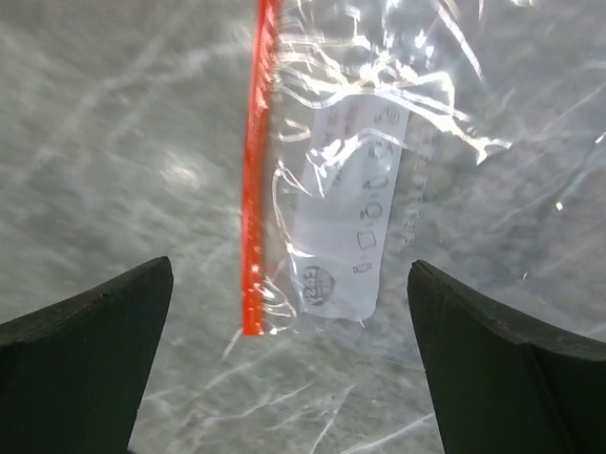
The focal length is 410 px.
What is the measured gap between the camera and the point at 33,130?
286 mm

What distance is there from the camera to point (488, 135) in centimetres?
21.6

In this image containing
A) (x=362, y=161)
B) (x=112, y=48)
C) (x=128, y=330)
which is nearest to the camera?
(x=128, y=330)

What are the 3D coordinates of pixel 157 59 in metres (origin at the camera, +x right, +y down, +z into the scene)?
(-0.092, -0.106, 0.256)

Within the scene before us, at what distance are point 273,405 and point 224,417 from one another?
38mm

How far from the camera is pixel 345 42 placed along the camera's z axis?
22.8 cm

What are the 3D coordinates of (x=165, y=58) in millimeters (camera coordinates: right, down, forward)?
(-86, -106, 255)

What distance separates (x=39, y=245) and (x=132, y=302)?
232 mm

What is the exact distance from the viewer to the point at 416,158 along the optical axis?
0.744 ft

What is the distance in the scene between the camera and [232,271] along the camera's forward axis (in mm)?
263

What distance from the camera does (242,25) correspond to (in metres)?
0.240

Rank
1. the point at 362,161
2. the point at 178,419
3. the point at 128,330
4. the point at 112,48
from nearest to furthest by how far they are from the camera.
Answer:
the point at 128,330 < the point at 362,161 < the point at 112,48 < the point at 178,419

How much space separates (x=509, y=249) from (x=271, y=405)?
17.4cm

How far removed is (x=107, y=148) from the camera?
0.897 feet

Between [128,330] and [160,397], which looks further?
[160,397]

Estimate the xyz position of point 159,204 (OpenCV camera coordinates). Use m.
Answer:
(-0.094, -0.015, 0.270)

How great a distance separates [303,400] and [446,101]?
0.198 m

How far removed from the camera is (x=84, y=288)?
0.964 ft

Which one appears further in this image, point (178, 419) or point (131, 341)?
point (178, 419)

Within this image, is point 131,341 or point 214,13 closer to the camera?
point 131,341

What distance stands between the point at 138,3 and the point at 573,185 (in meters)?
0.274

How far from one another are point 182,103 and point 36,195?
0.134 meters

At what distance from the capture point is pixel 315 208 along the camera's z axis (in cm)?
24.4
